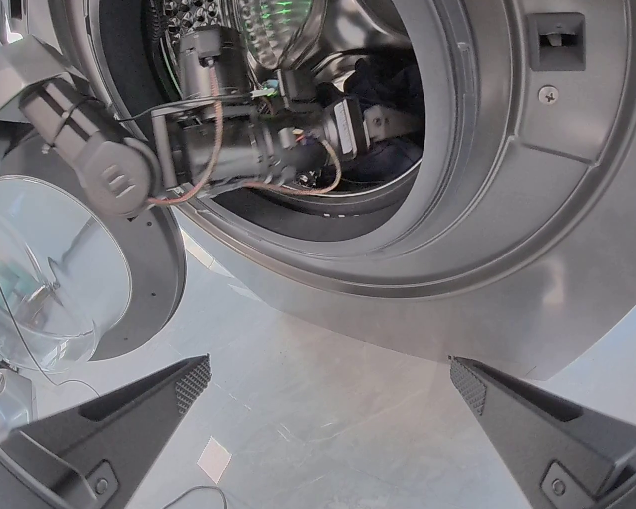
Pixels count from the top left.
The estimated depth of pixel (226, 238) from the camera is 37.1 cm.
From the camera's viewpoint, the closer of pixel (210, 442) and pixel (222, 69) is pixel (222, 69).
The depth of pixel (150, 31) is 17.0 cm.
